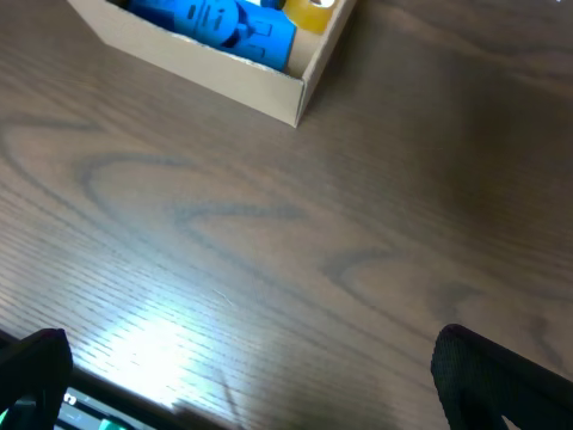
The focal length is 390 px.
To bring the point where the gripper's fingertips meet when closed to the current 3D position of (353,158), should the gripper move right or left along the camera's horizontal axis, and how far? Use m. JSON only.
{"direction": "right", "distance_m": 0.067}

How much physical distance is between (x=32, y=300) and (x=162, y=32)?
0.254 m

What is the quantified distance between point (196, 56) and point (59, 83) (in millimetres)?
162

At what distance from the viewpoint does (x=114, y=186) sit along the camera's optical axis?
0.330 metres

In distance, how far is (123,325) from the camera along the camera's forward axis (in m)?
0.323

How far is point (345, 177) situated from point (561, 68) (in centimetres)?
20.7

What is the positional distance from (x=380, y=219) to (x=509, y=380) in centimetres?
27.0

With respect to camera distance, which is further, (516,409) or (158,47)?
(158,47)

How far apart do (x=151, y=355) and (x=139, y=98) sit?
226 millimetres

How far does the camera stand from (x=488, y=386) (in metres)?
0.077

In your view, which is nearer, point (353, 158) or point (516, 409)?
point (516, 409)

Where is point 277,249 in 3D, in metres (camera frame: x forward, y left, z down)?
(0.334, 0.008, 0.029)

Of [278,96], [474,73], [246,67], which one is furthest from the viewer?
[474,73]

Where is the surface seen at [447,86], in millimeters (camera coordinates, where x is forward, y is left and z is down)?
(349, -138, -111)

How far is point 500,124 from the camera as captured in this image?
0.349 m

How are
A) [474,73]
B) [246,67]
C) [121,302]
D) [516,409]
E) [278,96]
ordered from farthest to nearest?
[474,73] → [121,302] → [278,96] → [246,67] → [516,409]

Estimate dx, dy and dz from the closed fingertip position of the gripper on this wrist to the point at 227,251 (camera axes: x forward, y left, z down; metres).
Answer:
(0.237, 0.042, -0.003)

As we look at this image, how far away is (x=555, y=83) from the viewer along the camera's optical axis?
1.159ft

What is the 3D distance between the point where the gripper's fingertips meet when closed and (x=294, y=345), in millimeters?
247

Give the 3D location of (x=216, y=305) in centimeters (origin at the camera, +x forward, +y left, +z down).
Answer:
(32.8, 6.0, 7.7)

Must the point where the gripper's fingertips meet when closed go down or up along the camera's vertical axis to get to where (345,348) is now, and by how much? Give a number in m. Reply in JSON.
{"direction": "down", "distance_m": 0.077}

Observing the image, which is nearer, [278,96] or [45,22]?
[278,96]

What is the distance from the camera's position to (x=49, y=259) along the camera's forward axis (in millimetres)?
323

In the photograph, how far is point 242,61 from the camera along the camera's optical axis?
236 mm

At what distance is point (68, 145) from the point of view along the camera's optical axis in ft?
1.082

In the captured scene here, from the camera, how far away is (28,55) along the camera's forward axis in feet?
1.092

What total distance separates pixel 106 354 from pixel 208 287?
0.106 m
